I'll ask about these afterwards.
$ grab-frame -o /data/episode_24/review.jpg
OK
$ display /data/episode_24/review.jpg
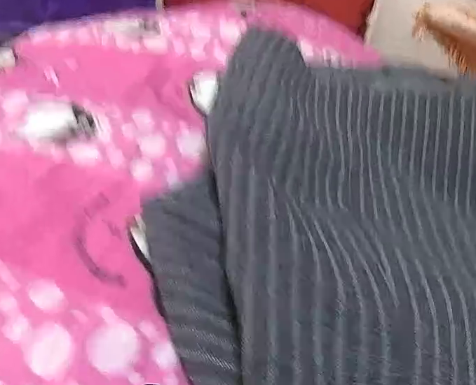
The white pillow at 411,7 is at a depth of 728 millimeters.
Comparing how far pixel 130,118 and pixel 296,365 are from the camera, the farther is pixel 130,118.
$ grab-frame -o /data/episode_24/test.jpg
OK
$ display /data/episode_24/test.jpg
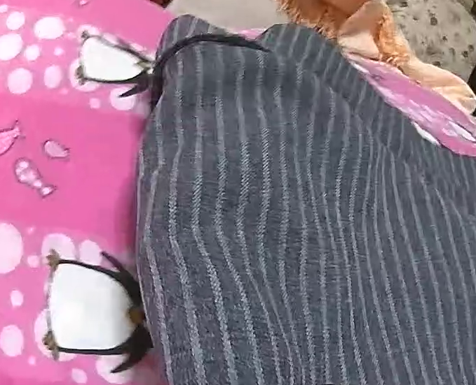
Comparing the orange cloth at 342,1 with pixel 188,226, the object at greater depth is the orange cloth at 342,1.
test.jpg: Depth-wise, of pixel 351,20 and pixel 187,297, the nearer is pixel 187,297.
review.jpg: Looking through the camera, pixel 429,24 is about 698 millimeters away.
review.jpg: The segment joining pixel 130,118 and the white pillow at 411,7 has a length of 689 millimeters.
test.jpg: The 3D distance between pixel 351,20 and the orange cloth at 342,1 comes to 35 millimeters.
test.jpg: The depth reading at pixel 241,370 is 102 millimeters.
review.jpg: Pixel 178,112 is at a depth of 270 millimeters.
